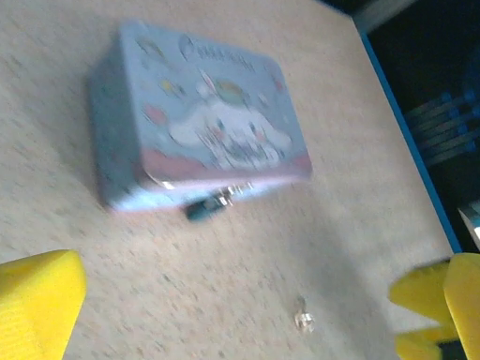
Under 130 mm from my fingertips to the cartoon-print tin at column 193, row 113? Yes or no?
No
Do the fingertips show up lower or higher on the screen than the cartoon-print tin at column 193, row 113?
Lower
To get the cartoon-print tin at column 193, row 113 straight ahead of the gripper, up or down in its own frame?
Down
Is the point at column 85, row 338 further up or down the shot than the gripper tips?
Down
